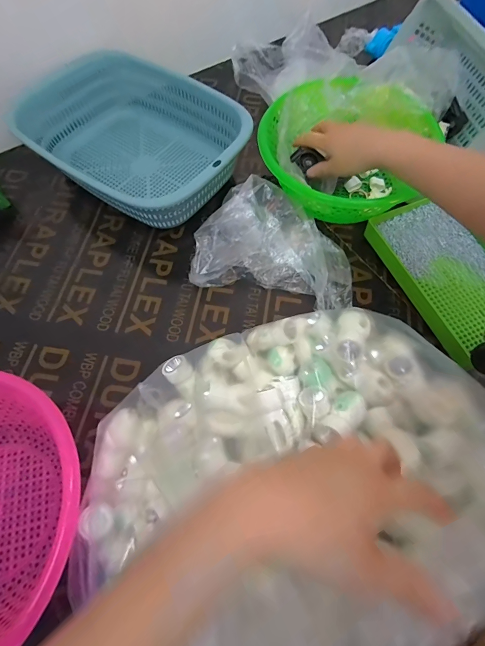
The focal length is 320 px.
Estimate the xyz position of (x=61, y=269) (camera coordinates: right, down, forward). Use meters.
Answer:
(-0.267, -0.081, 0.493)

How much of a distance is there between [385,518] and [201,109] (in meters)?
0.600

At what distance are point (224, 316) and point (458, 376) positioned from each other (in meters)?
0.284

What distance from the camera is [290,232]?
1.480 ft

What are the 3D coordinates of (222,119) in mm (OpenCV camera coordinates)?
(-30, -328, 515)

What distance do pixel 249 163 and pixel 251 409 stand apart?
1.444ft

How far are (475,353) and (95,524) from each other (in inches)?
16.06

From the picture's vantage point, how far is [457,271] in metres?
0.449

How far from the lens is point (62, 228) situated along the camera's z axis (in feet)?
1.730

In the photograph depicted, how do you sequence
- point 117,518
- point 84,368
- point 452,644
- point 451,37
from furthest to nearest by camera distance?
point 451,37, point 84,368, point 117,518, point 452,644

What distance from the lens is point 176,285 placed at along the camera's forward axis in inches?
18.70

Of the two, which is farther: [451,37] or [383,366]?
[451,37]

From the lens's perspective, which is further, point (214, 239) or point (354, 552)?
point (214, 239)

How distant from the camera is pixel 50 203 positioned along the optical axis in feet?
1.823

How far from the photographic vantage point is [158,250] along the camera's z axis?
499 millimetres

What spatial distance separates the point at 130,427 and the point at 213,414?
0.294 ft

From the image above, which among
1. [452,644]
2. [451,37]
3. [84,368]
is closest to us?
[452,644]

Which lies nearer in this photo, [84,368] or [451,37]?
[84,368]

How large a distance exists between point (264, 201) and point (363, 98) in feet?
0.649

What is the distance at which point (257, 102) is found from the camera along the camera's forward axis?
62.8cm

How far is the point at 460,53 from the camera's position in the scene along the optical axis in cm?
48.2

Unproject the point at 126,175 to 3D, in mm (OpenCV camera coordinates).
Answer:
(-192, -249, 548)

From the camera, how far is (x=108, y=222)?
1.729 feet
